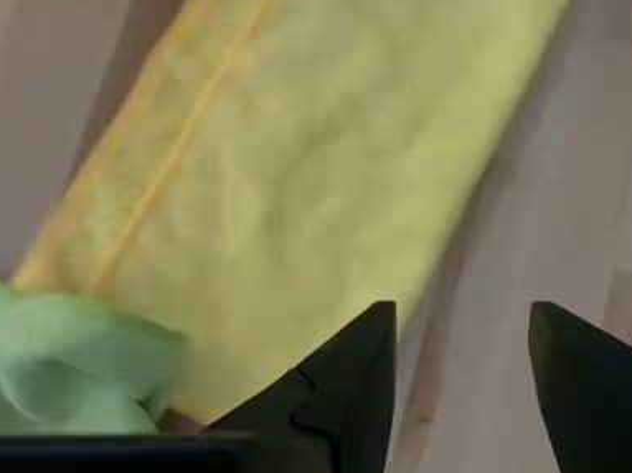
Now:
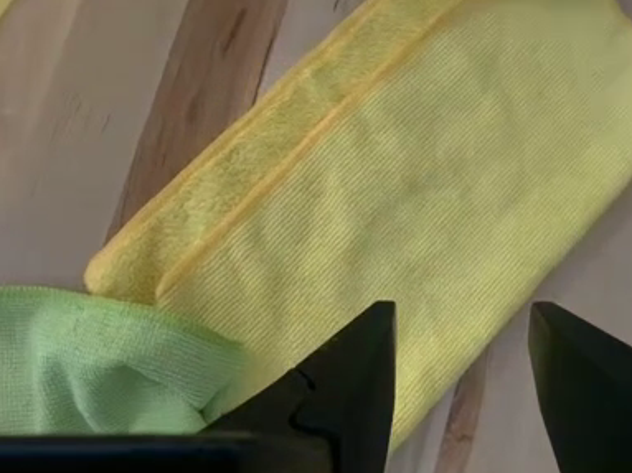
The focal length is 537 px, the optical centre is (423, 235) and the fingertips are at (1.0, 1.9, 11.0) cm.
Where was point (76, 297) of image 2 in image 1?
out of view
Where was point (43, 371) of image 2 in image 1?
out of view
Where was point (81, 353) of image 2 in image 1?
[4, 345]
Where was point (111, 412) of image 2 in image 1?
[44, 405]
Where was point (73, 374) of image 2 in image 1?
out of view
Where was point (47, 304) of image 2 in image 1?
out of view
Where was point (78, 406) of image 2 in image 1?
[7, 399]
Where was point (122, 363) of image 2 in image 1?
[51, 355]
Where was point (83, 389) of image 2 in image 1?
[10, 382]
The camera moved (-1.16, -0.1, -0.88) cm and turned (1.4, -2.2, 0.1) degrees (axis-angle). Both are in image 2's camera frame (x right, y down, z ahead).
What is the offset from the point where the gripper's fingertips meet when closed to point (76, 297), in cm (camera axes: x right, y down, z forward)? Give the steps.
In image 1: out of view, so can't triangulate
Estimated depth ≈ 22.4 cm
Right of the camera = (x - centre x) · depth / focal length = (76 - 423) · 22.4 / 537 = -14.5 cm
Down from the camera = (y - centre y) · depth / focal length = (297 - 235) · 22.4 / 537 = 2.6 cm
Offset = (right, down, depth) - fingertips = (-14.5, 2.6, 22.4) - (1.0, 1.9, 11.0) = (-15.5, 0.7, 11.4) cm
Would closing now pinch that exact spot? no
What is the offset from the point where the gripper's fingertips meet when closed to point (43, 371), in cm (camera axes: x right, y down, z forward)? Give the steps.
In image 1: out of view, so can't triangulate
Estimated depth ≈ 21.4 cm
Right of the camera ≈ -15.3 cm
Down from the camera ≈ 5.5 cm
Offset = (right, down, depth) - fingertips = (-15.3, 5.5, 21.4) - (1.0, 1.9, 11.0) = (-16.3, 3.6, 10.4) cm
Would closing now pinch that exact spot? no
